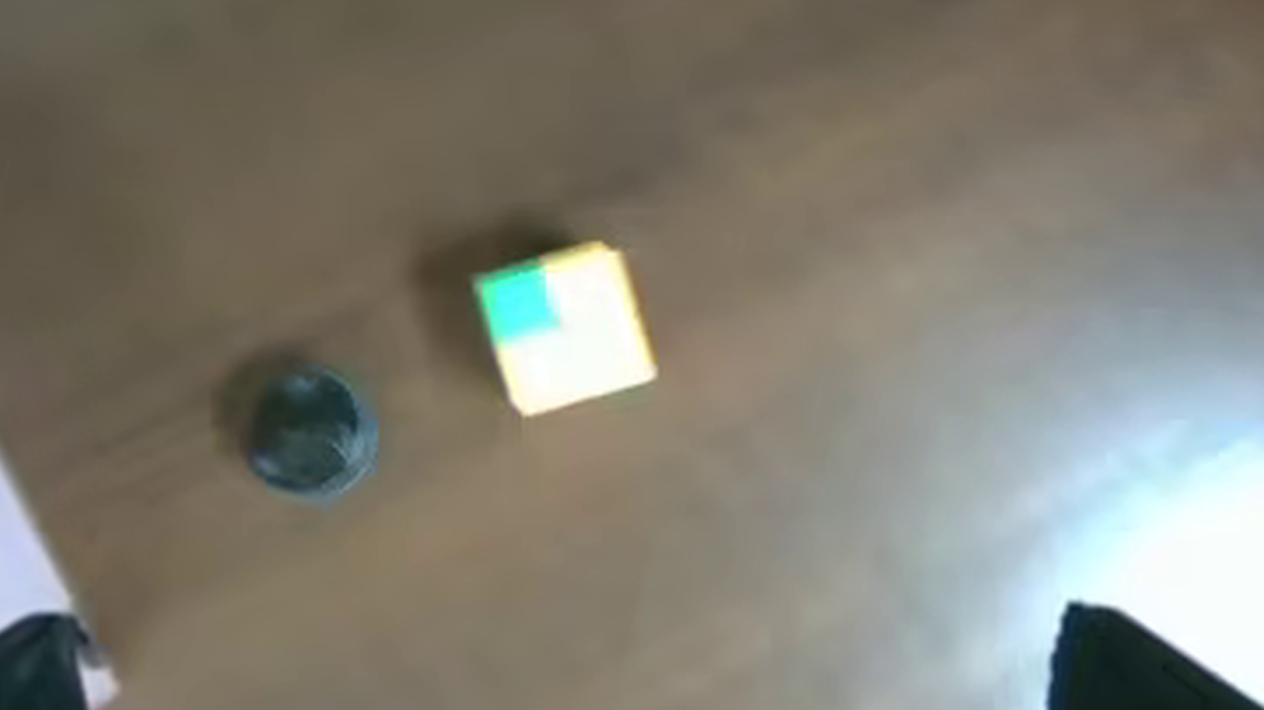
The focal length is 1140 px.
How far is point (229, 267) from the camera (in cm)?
47.3
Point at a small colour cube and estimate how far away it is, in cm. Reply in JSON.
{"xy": [558, 302], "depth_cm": 41.2}
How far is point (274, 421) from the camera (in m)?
0.445
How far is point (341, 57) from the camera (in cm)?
47.7
